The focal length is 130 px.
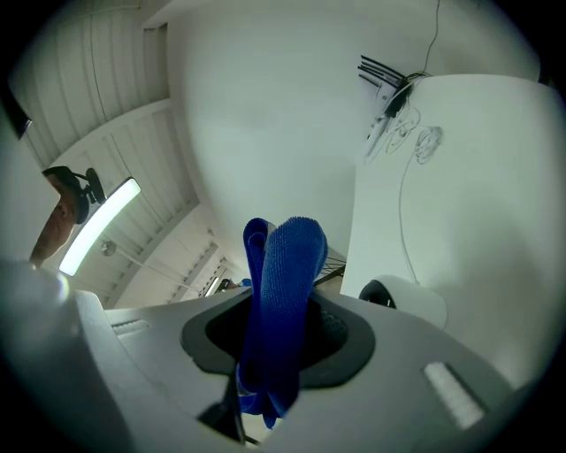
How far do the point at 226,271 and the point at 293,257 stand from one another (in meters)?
5.10

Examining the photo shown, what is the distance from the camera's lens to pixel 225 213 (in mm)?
2024

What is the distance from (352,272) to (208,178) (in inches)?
71.97

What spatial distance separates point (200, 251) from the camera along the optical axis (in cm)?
305.2

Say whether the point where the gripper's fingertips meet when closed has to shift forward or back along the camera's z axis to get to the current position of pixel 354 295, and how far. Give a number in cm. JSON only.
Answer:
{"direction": "forward", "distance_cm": 18.0}

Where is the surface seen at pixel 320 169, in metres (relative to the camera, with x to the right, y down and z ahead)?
(0.287, -0.399, 0.935)

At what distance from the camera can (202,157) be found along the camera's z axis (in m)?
1.32

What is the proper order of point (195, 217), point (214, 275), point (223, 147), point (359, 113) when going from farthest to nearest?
point (214, 275) → point (195, 217) → point (223, 147) → point (359, 113)

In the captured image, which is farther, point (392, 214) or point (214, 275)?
point (214, 275)

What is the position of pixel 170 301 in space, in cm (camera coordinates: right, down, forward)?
(-272.8, 191.3, 240.7)

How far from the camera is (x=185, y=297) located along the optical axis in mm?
2832

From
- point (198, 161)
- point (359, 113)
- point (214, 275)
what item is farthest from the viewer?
point (214, 275)

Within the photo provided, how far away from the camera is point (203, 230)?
2.86 meters

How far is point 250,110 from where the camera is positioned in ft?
2.56

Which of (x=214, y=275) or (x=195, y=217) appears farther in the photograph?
(x=214, y=275)

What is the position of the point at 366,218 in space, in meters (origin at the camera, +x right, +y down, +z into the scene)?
(0.287, -0.013, 0.410)

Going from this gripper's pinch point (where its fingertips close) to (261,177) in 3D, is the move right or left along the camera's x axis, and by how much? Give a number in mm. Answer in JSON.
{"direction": "left", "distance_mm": 189}

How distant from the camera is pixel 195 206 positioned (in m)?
2.07

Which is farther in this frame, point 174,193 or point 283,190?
point 174,193

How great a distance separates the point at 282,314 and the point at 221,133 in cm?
137.3

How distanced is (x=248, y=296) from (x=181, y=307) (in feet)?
0.14

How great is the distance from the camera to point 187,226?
89.85 inches

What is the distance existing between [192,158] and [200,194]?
680 mm

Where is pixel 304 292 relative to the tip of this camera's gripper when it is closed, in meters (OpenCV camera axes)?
(0.021, -0.009, -0.028)

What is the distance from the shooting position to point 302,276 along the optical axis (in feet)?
0.26

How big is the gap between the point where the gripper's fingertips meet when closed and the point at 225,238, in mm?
3092

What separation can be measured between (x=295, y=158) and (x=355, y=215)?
0.66 m
